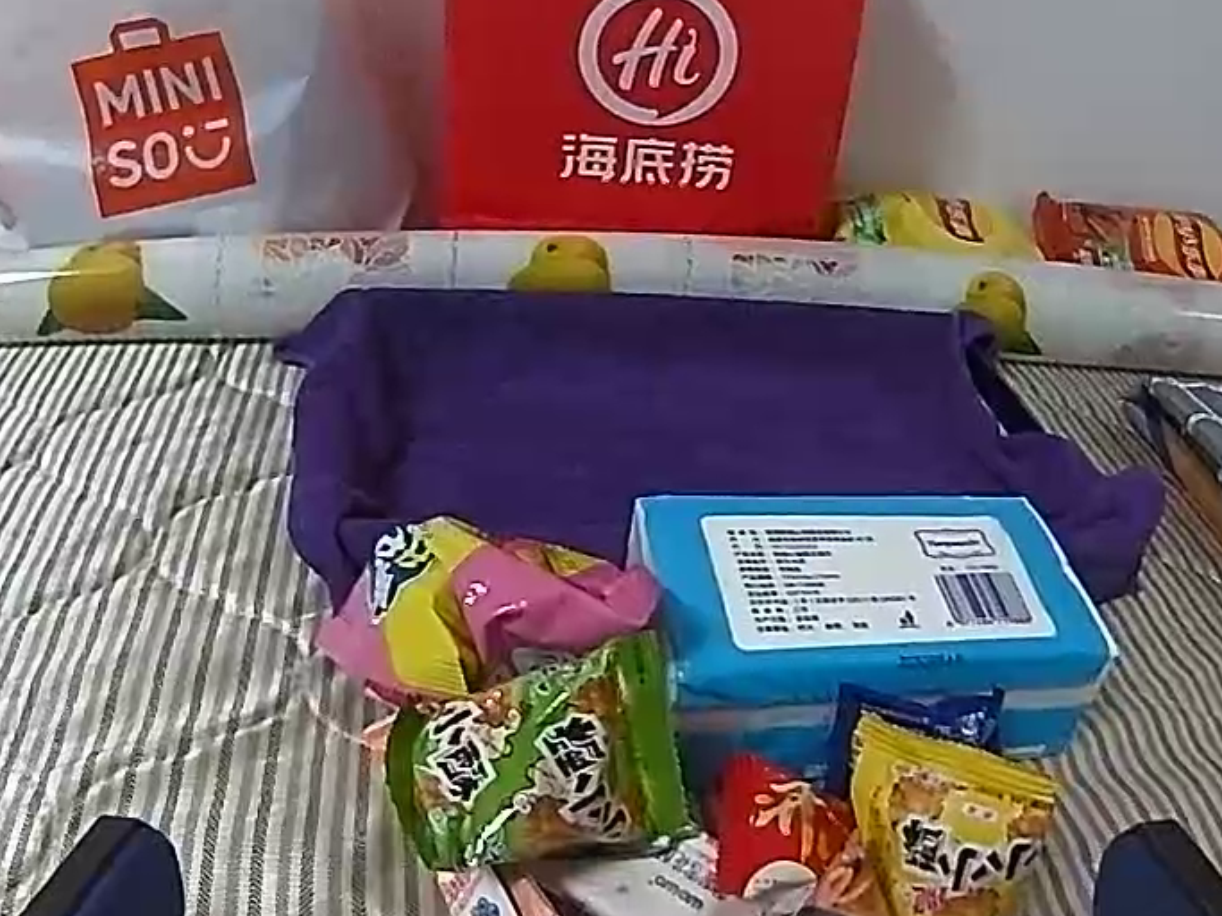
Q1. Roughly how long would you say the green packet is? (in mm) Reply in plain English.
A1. It's 76 mm long.

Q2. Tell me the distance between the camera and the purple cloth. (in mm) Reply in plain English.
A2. The purple cloth sits about 519 mm away.

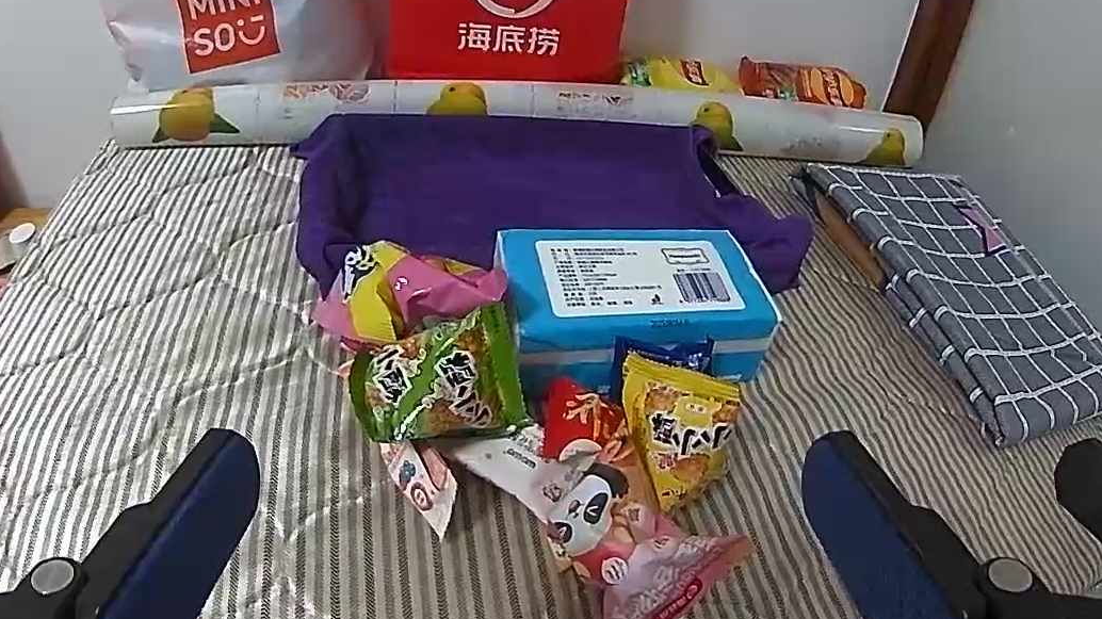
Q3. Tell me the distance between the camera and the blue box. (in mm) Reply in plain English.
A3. The blue box sits about 356 mm away.

